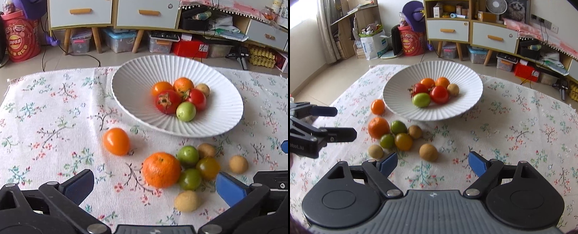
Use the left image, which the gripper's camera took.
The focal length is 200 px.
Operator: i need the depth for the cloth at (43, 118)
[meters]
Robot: Roughly 0.272 meters.
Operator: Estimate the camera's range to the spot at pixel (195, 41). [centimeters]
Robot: Roughly 116.5 centimeters.
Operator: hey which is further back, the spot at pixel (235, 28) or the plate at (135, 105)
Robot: The spot at pixel (235, 28) sits farther back.
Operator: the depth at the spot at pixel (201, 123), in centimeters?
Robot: It's roughly 26.3 centimeters from the lens.
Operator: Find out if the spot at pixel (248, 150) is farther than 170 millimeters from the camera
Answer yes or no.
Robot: yes
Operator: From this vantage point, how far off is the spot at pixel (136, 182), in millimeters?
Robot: I'd say 213 millimeters.
